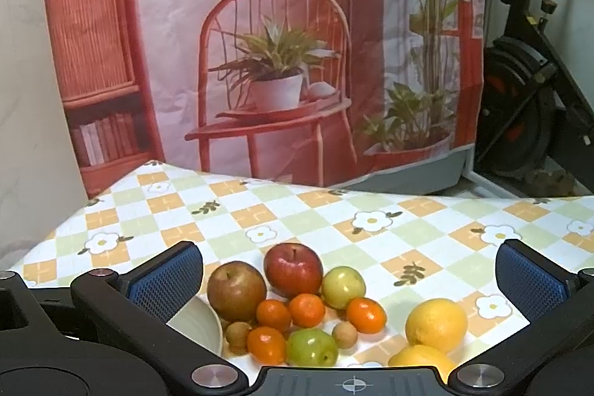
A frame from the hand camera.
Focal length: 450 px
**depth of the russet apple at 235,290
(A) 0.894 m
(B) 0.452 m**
(B)

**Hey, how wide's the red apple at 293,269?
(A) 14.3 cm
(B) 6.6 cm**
(B)

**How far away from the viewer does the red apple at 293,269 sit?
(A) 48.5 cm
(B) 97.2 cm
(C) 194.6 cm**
(A)

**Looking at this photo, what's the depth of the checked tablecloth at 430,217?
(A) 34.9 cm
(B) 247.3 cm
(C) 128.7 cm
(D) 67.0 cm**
(D)

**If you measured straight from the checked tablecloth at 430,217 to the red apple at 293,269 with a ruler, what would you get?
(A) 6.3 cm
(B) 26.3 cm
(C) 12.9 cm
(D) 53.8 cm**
(B)

